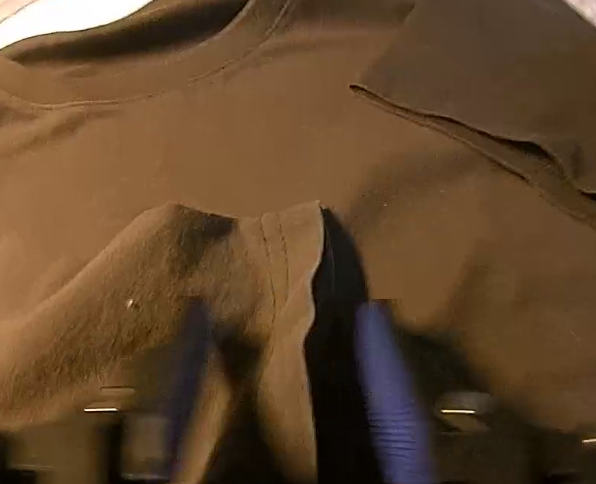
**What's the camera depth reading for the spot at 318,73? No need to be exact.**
19 cm

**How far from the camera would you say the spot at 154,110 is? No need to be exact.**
18 cm

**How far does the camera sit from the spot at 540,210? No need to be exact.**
16 cm

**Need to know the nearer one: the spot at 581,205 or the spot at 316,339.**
The spot at 316,339

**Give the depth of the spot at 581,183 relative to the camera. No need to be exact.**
16 cm

